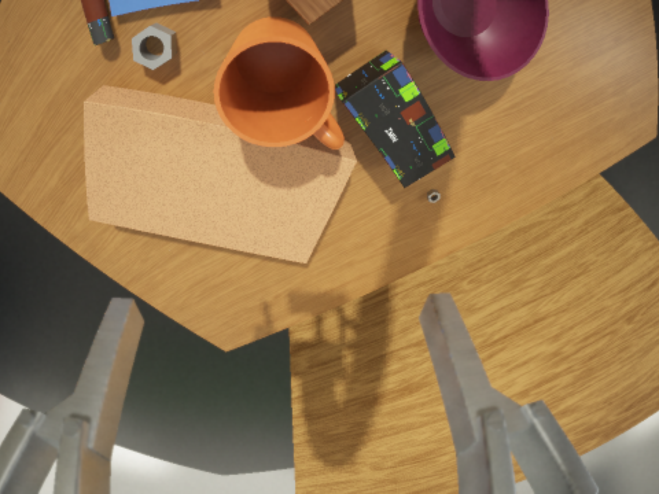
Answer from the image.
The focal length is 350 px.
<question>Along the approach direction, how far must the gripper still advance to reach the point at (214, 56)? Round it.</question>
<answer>I'd say 9 inches.</answer>
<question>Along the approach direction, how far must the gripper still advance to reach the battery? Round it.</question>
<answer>I'd say 8 inches.</answer>
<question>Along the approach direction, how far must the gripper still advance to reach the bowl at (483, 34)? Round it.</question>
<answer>I'd say 9 inches.</answer>
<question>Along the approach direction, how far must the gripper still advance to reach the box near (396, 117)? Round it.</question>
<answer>I'd say 7 inches.</answer>
